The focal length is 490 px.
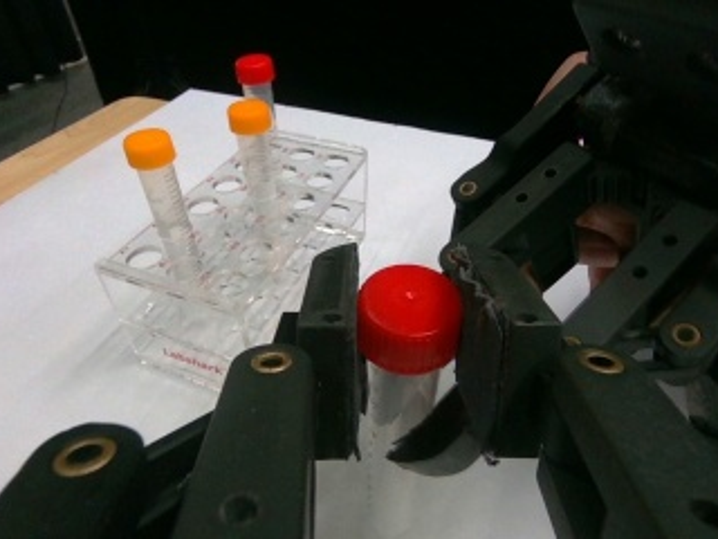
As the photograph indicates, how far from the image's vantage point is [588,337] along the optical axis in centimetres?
10.3

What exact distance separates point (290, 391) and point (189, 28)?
1359 mm

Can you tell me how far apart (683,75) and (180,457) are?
5.10 inches

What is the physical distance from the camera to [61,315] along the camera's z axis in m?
0.301

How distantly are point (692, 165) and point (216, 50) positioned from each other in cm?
126.9

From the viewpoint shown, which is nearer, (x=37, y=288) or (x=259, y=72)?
(x=259, y=72)

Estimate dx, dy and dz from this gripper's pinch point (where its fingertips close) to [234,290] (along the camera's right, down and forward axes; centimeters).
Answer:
(-6.6, 0.2, 10.7)

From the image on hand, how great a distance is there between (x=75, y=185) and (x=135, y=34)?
42.95 inches

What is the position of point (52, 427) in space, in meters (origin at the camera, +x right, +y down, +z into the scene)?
(-0.154, 0.080, 0.245)

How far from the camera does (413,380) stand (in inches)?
3.97

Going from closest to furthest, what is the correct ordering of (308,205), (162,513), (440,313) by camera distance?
1. (162,513)
2. (440,313)
3. (308,205)

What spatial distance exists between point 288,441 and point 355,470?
188 mm

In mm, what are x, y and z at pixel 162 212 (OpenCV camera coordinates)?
(-96, -28, 238)

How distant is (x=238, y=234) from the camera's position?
25.2 cm

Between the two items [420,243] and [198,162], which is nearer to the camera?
[420,243]

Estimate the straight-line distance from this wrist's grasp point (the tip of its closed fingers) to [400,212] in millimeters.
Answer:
276

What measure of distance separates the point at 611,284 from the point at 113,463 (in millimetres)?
101

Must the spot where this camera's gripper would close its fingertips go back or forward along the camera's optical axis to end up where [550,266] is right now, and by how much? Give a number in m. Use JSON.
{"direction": "forward", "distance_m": 0.037}

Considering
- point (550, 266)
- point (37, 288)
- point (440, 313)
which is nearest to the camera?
point (440, 313)

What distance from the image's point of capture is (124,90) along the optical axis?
138.5cm

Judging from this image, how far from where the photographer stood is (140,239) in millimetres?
245

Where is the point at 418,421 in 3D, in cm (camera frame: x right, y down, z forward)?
(1.4, 3.5, 11.2)

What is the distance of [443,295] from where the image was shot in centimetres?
9.9

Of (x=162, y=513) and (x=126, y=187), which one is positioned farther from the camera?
(x=126, y=187)

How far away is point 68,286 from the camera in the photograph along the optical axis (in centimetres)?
32.0

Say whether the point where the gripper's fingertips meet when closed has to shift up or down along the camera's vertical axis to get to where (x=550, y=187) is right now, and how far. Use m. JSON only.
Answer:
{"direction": "up", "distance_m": 0.030}

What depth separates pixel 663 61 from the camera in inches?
4.43
